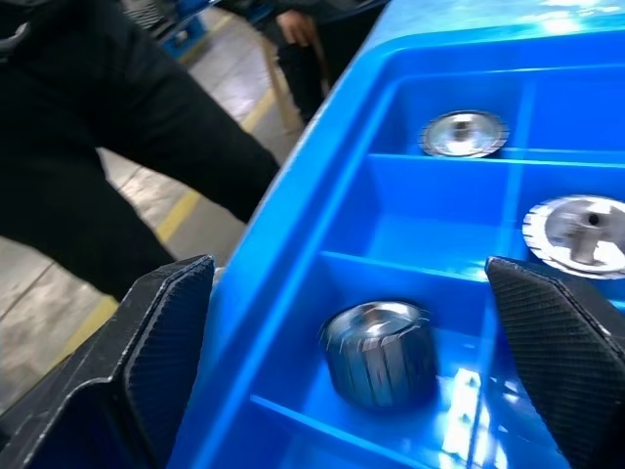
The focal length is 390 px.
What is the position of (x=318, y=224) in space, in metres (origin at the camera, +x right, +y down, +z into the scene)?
(0.004, -0.004, 0.126)

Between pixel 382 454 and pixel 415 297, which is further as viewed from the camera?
pixel 415 297

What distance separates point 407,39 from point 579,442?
0.150 meters

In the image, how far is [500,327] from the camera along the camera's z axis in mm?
108

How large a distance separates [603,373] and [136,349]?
0.076 metres

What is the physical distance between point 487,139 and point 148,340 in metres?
0.139

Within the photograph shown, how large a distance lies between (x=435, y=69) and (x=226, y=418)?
14.7 centimetres

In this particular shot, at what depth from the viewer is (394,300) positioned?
11.6 centimetres

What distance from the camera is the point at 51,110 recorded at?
43.2 cm

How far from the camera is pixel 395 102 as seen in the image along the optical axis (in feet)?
0.535

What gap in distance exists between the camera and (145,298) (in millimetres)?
72

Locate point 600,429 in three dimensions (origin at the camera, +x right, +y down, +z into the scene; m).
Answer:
(0.047, 0.031, 0.061)

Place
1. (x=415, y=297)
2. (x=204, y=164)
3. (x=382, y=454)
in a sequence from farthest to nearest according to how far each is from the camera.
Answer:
(x=204, y=164), (x=415, y=297), (x=382, y=454)

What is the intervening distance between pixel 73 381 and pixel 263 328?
0.053 meters

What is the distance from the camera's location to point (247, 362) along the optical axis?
99mm

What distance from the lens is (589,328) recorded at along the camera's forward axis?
0.211 ft

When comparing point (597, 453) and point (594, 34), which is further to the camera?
point (594, 34)

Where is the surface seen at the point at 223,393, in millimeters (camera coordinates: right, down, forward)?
(-20, 38, 92)

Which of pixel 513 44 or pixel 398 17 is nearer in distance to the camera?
pixel 513 44

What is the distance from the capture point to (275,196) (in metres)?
0.126

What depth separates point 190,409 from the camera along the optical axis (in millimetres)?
84

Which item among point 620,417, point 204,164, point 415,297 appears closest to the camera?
point 620,417
